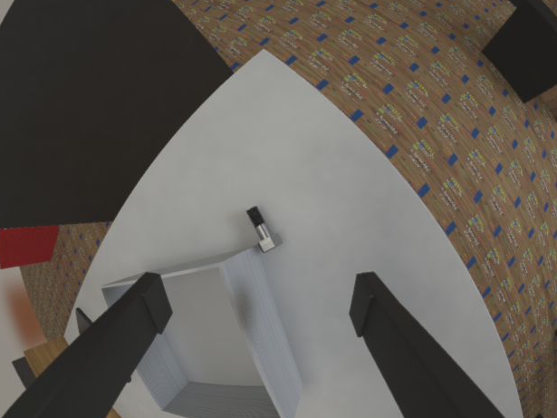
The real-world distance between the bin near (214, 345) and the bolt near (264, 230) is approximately 13 centimetres.
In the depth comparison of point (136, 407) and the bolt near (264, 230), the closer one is the bolt near (264, 230).
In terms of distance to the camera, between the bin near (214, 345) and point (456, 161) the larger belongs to point (456, 161).
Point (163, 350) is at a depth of 18 centimetres.
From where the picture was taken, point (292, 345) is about 17 centimetres away.
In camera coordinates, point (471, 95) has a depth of 66 centimetres.
